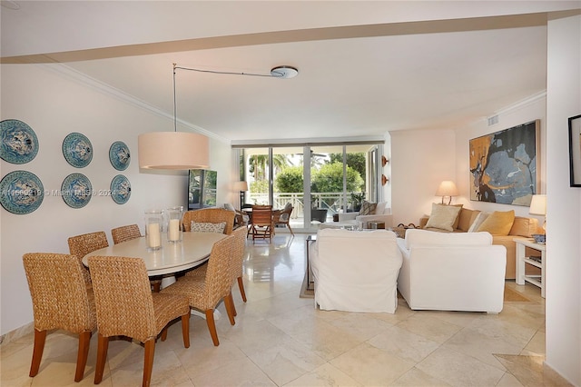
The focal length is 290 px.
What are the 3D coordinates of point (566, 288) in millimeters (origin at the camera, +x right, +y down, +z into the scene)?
(1764, 607, 1832)

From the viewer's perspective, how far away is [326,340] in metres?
2.47

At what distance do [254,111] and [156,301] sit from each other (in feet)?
11.5

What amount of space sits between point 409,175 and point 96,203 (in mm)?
6116

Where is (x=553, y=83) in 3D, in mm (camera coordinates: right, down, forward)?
(1729, -725, 1882)

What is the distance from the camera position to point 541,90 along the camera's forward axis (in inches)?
151

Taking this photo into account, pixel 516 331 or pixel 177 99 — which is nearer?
pixel 516 331

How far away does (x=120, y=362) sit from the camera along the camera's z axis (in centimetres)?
221

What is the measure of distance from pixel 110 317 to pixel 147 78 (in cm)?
262

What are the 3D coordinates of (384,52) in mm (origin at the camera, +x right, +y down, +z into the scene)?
(885, -1329, 2693)

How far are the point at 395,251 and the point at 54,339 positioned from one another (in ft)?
10.7

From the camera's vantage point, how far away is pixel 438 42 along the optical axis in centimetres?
251

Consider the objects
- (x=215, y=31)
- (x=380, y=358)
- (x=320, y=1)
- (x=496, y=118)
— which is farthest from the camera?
(x=496, y=118)

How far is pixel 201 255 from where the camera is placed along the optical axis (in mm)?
2404

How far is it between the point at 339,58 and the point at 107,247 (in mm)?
2955

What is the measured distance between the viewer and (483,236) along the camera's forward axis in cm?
289

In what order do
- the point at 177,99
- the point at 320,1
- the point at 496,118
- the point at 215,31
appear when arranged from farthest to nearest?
1. the point at 496,118
2. the point at 177,99
3. the point at 215,31
4. the point at 320,1

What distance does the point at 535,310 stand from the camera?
299 centimetres

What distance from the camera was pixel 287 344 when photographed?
2414 millimetres

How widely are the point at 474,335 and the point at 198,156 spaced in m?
3.00

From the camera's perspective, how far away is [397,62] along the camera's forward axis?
9.53 ft

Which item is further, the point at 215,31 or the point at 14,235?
the point at 14,235

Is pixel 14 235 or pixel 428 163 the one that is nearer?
pixel 14 235
